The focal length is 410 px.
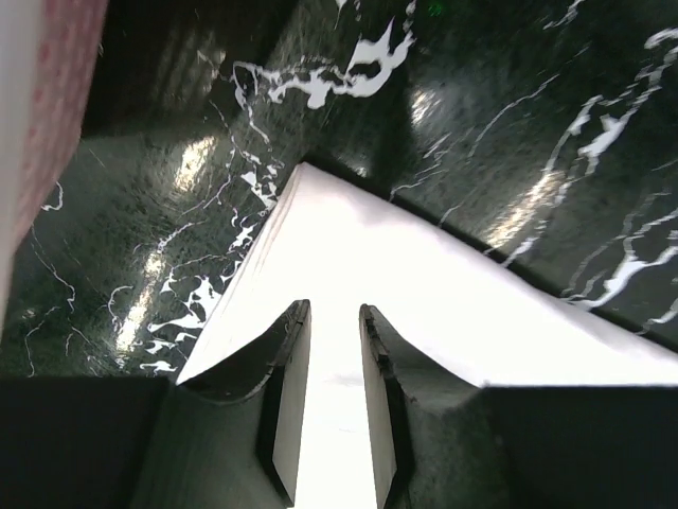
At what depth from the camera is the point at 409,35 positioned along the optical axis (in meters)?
0.14

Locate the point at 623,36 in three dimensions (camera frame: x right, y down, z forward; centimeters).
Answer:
(9.3, -7.3, 13.5)

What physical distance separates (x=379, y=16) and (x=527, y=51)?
0.169ft

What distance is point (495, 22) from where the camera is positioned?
0.14 m

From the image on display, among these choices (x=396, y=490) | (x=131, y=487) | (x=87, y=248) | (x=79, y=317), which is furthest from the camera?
(x=79, y=317)

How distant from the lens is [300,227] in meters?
0.18

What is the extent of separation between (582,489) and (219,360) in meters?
0.23

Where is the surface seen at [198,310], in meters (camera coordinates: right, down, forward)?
(-0.076, 0.028, 0.222)

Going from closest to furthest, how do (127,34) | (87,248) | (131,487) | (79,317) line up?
(131,487) < (127,34) < (87,248) < (79,317)

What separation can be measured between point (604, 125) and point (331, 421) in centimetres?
22.1

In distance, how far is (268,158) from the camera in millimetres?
168

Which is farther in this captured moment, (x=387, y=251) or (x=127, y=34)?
(x=387, y=251)

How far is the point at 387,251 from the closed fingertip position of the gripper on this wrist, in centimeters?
4.9

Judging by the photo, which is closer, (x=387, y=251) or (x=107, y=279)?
(x=387, y=251)

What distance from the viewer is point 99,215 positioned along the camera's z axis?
0.622ft

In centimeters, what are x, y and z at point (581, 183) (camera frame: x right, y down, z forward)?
(9.7, -3.0, 16.6)

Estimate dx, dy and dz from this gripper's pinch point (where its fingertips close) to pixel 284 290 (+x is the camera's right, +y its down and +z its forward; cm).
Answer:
(-2.6, -0.4, 5.4)

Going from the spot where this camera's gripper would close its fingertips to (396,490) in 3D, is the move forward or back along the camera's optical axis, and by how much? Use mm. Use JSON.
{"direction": "back", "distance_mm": 81}

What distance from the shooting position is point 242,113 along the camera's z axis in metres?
0.16

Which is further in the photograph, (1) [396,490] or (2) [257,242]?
(2) [257,242]

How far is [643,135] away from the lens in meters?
0.15

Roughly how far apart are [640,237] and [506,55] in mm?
103

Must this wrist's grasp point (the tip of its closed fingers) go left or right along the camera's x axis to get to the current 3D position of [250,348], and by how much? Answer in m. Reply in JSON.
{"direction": "left", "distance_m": 0.019}

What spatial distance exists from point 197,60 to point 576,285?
0.19 m

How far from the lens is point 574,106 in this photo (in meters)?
0.15

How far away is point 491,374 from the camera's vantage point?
0.757ft

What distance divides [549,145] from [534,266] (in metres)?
0.06
